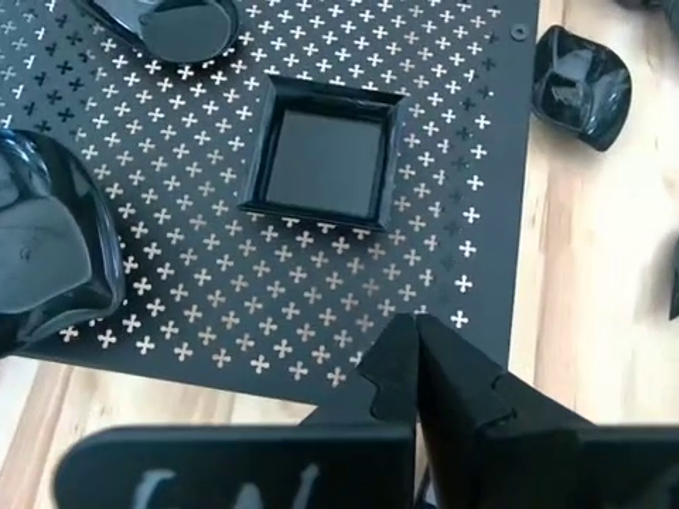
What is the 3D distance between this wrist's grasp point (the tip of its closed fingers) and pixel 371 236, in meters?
0.10

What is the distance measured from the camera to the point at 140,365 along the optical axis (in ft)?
0.63

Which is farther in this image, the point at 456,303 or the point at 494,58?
the point at 494,58

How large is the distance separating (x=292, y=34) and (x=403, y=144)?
3.15 inches

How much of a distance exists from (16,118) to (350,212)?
16.1 cm

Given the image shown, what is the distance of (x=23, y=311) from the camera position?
0.19m

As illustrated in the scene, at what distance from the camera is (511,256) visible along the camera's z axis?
20.0 centimetres

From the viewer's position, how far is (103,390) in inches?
12.74

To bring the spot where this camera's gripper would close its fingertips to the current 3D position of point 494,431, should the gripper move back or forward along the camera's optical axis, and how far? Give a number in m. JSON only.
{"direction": "back", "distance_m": 0.053}

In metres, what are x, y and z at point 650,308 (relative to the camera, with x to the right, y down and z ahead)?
(0.235, 0.041, 0.326)

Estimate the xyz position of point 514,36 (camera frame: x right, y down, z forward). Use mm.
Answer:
(89, -111, 225)

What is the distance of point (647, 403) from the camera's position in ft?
1.02

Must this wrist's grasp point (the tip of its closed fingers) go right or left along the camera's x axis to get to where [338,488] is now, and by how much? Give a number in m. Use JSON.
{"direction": "left", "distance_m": 0.019}

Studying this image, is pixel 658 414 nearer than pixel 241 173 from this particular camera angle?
No

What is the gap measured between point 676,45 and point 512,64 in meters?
0.28

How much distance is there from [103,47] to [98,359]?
0.15m

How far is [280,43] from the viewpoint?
228 mm

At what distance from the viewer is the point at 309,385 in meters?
0.19

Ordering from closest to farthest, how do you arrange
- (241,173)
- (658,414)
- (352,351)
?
(352,351) < (241,173) < (658,414)

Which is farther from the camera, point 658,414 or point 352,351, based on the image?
point 658,414

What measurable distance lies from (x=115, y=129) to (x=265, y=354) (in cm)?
12.6

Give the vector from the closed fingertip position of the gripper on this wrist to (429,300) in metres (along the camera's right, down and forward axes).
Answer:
(0.020, 0.000, 0.089)

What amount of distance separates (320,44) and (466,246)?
0.403ft

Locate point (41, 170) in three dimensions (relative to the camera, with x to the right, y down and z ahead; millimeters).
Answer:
(-117, -33, 189)

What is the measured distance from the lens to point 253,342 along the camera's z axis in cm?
19.4

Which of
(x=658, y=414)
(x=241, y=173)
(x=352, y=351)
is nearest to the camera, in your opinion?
(x=352, y=351)

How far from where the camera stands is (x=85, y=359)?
0.20 m
